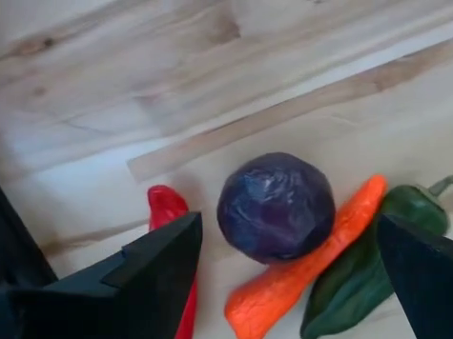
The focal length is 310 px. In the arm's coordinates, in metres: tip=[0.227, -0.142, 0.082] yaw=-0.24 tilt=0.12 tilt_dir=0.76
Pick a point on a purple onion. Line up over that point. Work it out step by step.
Purple onion: pixel (276, 207)
Spot straight below the gripper: (282, 188)
Error right in the picture ≈ -0.003 m
Error up in the picture ≈ -0.009 m
Picture right, in the arm's axes = (cos(yaw), sin(yaw)) = (cos(-0.24), sin(-0.24)) = (0.971, -0.238)
Picture up, in the arm's axes = (-sin(yaw), cos(yaw)) = (0.238, 0.971)
Move = error right · picture right + error up · picture up = -0.003 · (0.971, -0.238) + (-0.009) · (0.238, 0.971) = (-0.005, -0.008) m
New position = tip + move = (0.227, -0.142) + (-0.005, -0.008) = (0.222, -0.150) m
Length of the move = √((-0.005)² + (-0.008)²) = 0.009 m
Already lined up (within 0.02 m)? 0.009 < 0.02, so yes
